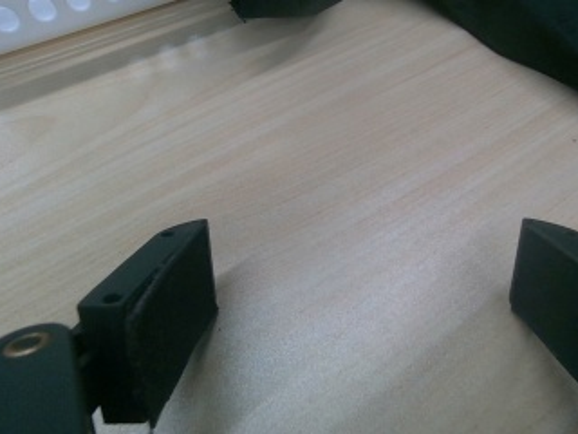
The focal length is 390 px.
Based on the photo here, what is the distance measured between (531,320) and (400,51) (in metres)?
0.127

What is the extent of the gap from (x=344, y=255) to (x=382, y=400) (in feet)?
0.128

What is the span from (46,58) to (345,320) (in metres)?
0.172

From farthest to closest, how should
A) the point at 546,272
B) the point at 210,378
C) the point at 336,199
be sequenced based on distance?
the point at 336,199 → the point at 210,378 → the point at 546,272

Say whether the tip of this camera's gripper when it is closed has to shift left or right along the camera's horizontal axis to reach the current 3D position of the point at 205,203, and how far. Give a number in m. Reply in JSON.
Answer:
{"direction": "left", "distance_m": 0.047}

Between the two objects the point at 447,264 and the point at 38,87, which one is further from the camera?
the point at 38,87

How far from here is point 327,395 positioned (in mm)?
90

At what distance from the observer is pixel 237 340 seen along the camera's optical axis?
3.93 inches

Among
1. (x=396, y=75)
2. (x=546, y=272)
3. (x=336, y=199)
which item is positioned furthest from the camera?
(x=396, y=75)

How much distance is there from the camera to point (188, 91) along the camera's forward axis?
159 mm

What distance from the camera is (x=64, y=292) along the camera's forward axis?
11.2cm

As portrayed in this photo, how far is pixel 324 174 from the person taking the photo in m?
0.130

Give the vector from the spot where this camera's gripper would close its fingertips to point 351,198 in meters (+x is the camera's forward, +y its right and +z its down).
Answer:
(0.012, -0.001, -0.012)

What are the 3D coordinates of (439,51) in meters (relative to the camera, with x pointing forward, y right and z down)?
(0.166, 0.067, -0.073)

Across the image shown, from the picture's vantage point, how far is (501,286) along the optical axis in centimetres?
10.2

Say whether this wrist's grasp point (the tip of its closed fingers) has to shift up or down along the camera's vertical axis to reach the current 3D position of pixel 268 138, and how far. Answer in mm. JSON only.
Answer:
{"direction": "up", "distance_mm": 35}

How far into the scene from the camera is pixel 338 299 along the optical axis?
10.4 centimetres

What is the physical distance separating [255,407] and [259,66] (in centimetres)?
13.2

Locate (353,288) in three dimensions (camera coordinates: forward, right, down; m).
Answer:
(0.105, 0.018, 0.019)

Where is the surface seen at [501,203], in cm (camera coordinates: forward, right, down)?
(11.7, 6.7, -0.4)

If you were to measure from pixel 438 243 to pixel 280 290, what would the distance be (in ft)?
0.156

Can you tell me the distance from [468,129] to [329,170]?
55mm

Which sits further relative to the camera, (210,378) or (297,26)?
(297,26)

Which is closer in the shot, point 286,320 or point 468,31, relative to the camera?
point 286,320

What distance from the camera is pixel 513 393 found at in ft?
0.284

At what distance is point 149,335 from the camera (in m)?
0.066

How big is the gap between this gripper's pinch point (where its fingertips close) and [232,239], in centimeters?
3.8
